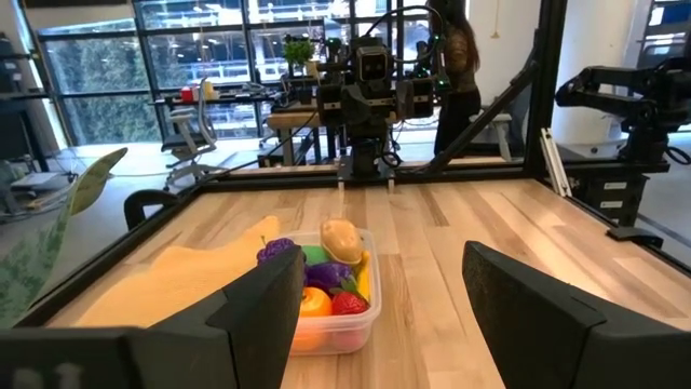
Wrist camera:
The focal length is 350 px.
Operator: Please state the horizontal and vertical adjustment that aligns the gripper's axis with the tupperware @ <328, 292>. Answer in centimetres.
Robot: left by 3.0 centimetres; down by 14.6 centimetres
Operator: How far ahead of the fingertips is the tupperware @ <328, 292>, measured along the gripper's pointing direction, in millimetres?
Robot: 191 millimetres
